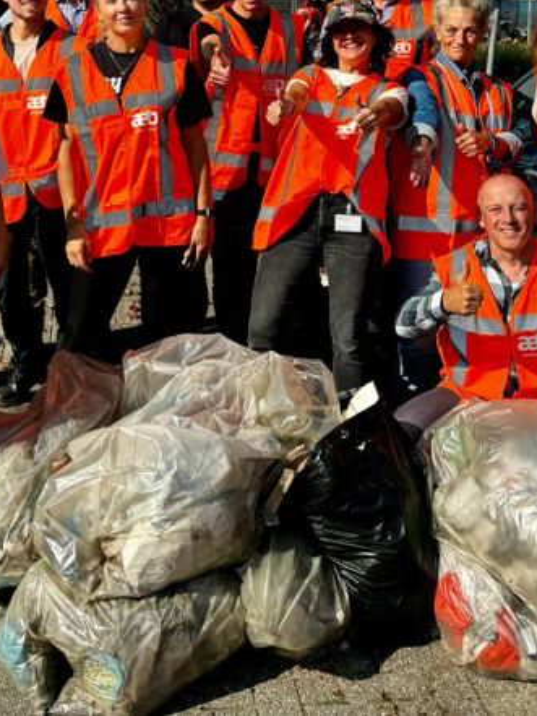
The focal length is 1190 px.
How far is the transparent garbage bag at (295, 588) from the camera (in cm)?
302.7
